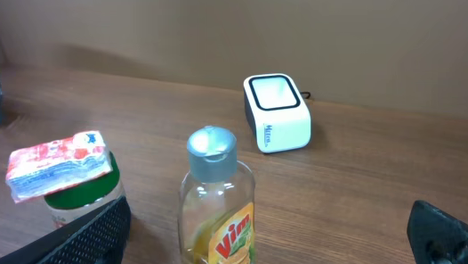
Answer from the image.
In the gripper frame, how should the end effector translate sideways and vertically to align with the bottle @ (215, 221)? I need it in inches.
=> Left by 1.4 in, down by 2.9 in
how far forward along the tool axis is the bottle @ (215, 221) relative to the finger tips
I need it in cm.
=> 6.8 cm
